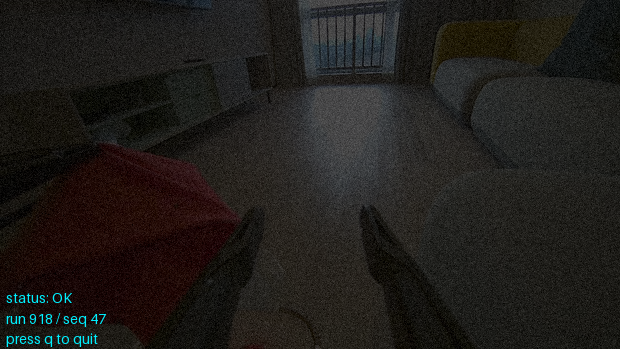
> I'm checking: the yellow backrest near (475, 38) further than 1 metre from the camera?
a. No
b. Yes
b. Yes
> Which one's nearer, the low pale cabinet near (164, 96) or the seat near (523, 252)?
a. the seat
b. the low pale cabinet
a. the seat
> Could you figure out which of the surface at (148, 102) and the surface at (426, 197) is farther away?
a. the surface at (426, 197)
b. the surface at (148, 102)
b. the surface at (148, 102)
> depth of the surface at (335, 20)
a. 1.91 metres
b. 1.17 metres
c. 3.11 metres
c. 3.11 metres
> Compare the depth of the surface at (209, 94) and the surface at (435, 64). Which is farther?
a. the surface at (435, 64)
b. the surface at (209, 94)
a. the surface at (435, 64)
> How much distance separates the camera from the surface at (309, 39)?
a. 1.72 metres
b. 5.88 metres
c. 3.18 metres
c. 3.18 metres
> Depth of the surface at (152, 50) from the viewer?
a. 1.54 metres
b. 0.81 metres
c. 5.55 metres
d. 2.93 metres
a. 1.54 metres
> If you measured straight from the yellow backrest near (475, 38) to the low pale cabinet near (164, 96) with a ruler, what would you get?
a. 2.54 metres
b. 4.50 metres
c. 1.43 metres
a. 2.54 metres
